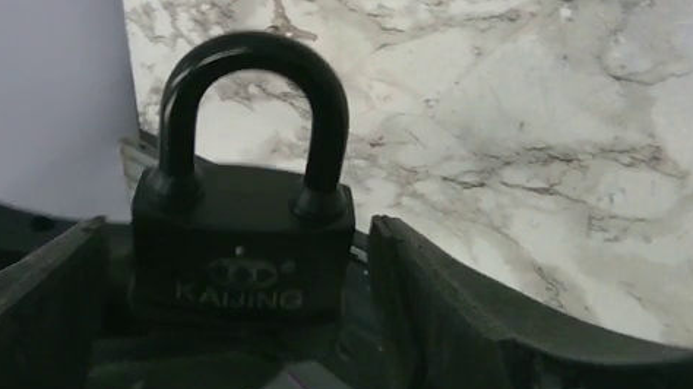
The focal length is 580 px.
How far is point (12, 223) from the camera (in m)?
0.186
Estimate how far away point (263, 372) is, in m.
0.138
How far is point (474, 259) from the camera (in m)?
0.363
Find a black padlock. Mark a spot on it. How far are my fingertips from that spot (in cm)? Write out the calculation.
Where the fingertips would meet: at (246, 231), depth ≈ 14.9 cm
Black padlock: at (243, 225), depth ≈ 12.7 cm
Forward = object depth - fingertip depth = 12.7 - 14.9 = -2.2 cm
Right of the fingertips ≈ 0.0 cm
Down from the fingertips ≈ -0.4 cm
Straight-line distance = √(forward² + right² + down²) = √((-2.2)² + 0.0² + (-0.4)²) = 2.2 cm
